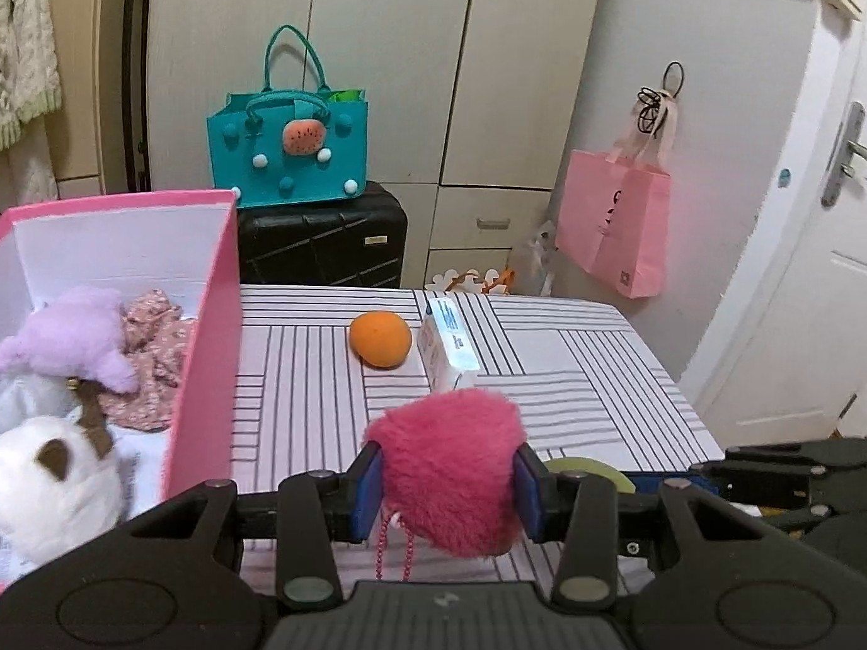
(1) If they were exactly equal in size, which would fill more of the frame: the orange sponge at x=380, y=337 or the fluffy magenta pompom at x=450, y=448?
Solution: the fluffy magenta pompom
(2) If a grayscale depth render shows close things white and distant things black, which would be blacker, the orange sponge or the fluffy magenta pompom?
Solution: the orange sponge
